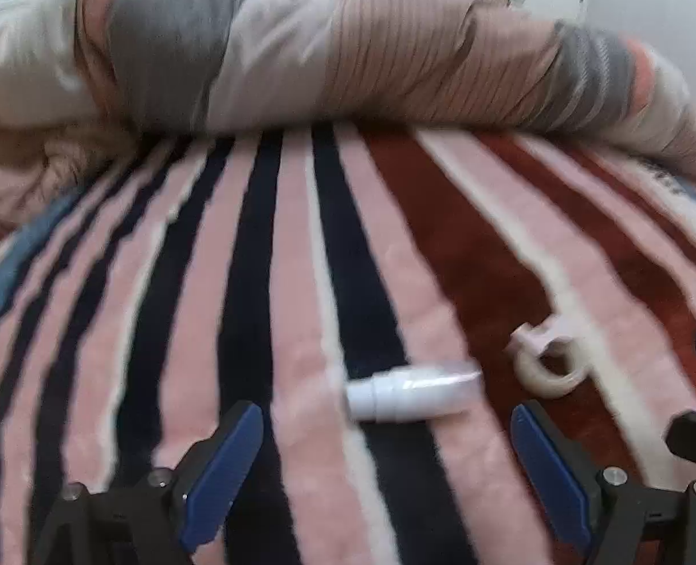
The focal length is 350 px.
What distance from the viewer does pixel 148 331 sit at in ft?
0.67

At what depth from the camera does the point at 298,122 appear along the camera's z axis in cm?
45.4

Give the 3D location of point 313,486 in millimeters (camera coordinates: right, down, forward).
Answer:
(-17, 88, 135)

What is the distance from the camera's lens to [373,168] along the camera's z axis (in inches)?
14.37

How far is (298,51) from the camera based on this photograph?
0.33 meters

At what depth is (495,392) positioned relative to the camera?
164mm

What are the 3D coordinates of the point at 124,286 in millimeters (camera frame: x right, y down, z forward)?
(-175, 0, 233)

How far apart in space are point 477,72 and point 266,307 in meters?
0.41

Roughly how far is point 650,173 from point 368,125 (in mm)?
495

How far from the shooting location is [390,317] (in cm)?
20.1

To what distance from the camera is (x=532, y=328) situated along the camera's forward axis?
0.19m

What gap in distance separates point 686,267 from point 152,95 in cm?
63.6

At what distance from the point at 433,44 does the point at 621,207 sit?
299mm

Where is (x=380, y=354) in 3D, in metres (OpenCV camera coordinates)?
(0.017, 0.038, 0.184)

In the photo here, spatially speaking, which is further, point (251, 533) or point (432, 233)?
point (432, 233)

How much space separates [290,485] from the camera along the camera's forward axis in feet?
0.45

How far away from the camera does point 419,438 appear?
0.491 feet

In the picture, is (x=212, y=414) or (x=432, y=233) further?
(x=432, y=233)

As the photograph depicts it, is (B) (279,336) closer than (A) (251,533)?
No

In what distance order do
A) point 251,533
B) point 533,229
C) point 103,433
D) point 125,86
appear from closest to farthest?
point 251,533
point 103,433
point 533,229
point 125,86

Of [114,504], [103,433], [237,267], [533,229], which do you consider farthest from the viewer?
[533,229]

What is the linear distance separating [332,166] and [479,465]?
0.33 meters

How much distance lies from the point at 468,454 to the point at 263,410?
4.02 inches
